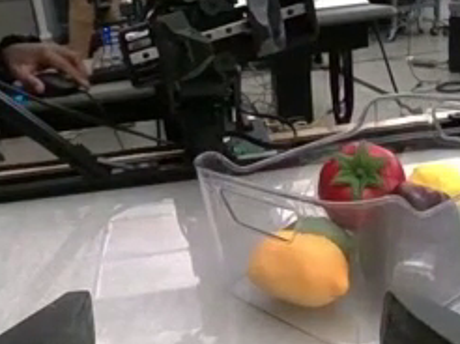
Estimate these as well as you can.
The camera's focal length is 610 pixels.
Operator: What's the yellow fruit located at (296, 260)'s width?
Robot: 5cm wide.
